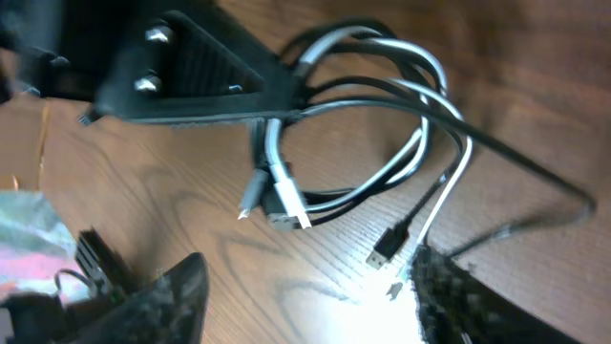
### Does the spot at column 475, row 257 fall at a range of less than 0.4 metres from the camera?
yep

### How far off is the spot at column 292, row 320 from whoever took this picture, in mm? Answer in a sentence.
The z-distance from the camera to the spot at column 292, row 320 is 303 millimetres.

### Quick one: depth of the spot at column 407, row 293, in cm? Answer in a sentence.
The spot at column 407, row 293 lies at roughly 8.7 centimetres from the camera.

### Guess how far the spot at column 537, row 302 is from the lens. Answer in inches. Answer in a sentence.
Relative to the camera, the spot at column 537, row 302 sits at a depth of 7.5 inches.

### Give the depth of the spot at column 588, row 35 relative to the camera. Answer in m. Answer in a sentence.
Seen from the camera, the spot at column 588, row 35 lies at a depth of 0.180 metres.

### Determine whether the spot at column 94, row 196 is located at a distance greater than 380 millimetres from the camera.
yep

